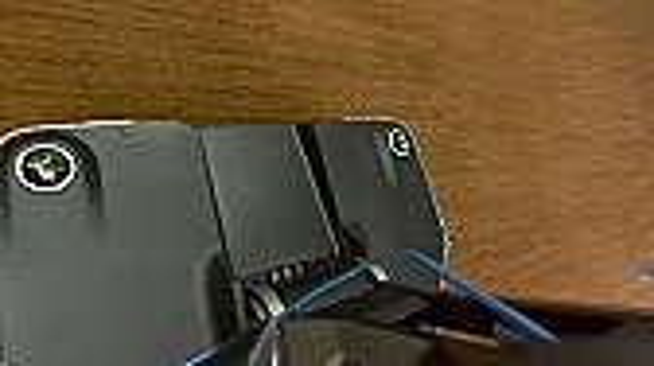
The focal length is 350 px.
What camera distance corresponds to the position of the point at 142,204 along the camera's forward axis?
1.433ft

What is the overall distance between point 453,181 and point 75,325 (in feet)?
3.128

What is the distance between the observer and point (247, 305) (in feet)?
1.362

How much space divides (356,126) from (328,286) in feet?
1.065

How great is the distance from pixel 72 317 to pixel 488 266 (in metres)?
1.057

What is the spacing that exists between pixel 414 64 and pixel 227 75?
55.0 cm

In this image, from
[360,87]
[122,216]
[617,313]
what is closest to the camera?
[617,313]

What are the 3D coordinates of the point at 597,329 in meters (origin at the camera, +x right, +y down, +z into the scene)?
(0.174, 0.094, 0.227)

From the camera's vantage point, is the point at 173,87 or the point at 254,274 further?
the point at 173,87

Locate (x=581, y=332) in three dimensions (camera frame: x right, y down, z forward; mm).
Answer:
(169, 99, 234)

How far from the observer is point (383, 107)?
0.980 m

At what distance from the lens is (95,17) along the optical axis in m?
0.721

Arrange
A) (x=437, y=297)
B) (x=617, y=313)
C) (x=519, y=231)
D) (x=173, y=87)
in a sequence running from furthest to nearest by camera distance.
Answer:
(x=519, y=231) → (x=173, y=87) → (x=437, y=297) → (x=617, y=313)

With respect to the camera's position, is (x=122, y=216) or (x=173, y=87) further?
(x=173, y=87)

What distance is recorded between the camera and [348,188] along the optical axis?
59.1 centimetres

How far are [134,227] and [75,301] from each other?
96mm

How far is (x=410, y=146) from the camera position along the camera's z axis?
2.276 ft

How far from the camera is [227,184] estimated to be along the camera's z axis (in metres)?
0.532

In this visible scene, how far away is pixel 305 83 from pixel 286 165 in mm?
365

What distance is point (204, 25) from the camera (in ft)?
2.664

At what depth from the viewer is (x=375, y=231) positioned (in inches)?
23.31

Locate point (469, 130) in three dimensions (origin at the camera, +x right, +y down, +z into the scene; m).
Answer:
(0.447, -0.166, 1.110)
